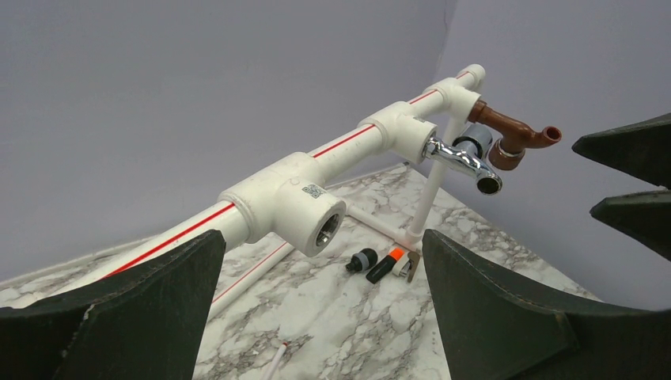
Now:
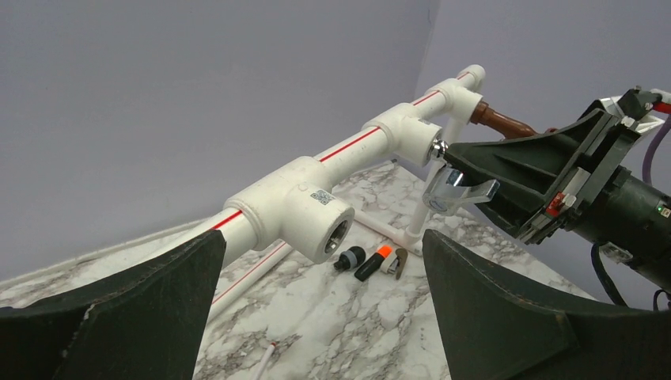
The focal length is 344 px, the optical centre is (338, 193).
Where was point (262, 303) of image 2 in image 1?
[274, 303]
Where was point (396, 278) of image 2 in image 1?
[408, 281]
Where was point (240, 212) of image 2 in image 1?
moved
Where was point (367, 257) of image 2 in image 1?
[379, 260]
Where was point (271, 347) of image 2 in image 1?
[282, 347]
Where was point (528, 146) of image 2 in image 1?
moved
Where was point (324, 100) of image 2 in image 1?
[338, 102]
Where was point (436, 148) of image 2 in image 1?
moved
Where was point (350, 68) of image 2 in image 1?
[364, 70]
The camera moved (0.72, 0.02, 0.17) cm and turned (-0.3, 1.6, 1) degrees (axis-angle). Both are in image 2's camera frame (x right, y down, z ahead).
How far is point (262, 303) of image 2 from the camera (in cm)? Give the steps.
In image 1: (274, 303)
Lens distortion: small
Corrected for the turn = (274, 303) rotated by (0.3, -1.6, -1) degrees = (266, 303)
Disparity in x = 266 - 262 = 4 px, too small to triangulate
Estimated depth ≈ 58.4 cm
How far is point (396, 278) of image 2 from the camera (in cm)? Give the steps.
In image 1: (408, 281)
Lens distortion: small
Corrected for the turn = (408, 281) rotated by (0.3, -1.6, -1) degrees = (399, 277)
Disparity in x = 399 - 396 = 3 px, too small to triangulate
Estimated depth ≈ 66.6 cm
